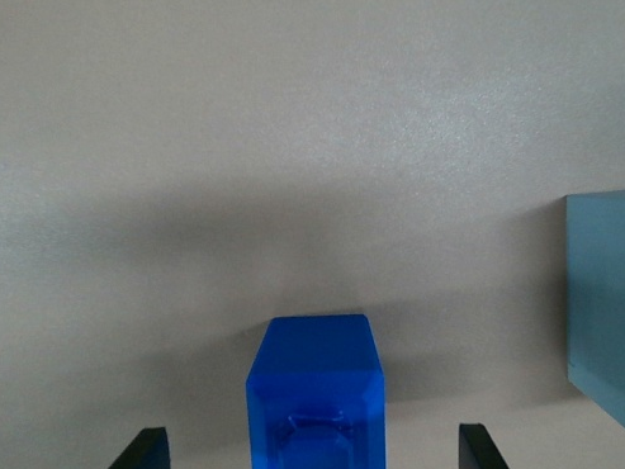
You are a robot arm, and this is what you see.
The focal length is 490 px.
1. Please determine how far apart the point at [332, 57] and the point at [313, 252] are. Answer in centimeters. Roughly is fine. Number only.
9
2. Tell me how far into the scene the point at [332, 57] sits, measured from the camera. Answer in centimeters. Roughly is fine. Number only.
22
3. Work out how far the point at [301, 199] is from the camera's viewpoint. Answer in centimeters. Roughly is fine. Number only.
22
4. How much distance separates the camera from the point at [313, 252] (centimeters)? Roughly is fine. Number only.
23
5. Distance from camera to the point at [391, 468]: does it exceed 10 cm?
yes
